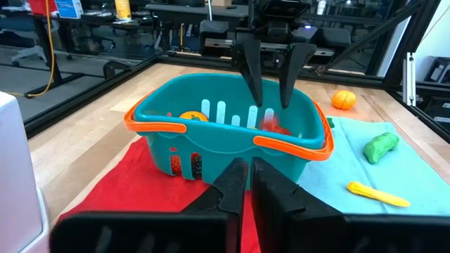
The red cloth seen at <135, 189>: offset from the fingertips, in the hand frame? Measure in cm. Just the number. Positive means right and up and forward.

-12.3, -10.9, 13.9

